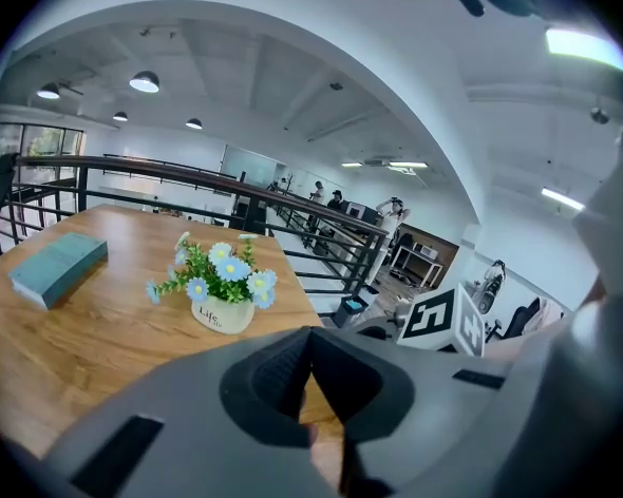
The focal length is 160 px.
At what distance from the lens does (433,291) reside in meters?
0.146

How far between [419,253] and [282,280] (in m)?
4.142

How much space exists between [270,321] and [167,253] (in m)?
0.381

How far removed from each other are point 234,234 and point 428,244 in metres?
4.538

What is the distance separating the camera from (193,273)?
0.701 ft

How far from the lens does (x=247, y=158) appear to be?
15.380 ft

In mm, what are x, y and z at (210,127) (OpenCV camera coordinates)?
(-3007, -3668, 3569)

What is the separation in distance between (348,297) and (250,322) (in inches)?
52.77

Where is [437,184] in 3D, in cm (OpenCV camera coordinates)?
(334.1, -170.5, 341.2)

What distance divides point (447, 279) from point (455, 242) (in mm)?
915

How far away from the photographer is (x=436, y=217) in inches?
136.35

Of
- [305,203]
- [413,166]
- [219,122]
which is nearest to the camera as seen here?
[305,203]

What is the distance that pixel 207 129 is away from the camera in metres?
3.581

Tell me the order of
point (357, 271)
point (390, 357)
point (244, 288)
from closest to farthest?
1. point (390, 357)
2. point (244, 288)
3. point (357, 271)

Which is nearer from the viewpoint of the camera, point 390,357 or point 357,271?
point 390,357

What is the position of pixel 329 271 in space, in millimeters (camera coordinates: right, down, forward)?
(276, 340, 2352)

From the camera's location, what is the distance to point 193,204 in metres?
3.881

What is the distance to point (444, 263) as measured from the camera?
3320 millimetres

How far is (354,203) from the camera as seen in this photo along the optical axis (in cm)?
247.8

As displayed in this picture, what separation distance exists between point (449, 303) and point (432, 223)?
4.620 meters

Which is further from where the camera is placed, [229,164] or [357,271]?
[229,164]

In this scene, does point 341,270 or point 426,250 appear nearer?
point 341,270

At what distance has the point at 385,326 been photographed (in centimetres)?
19.6
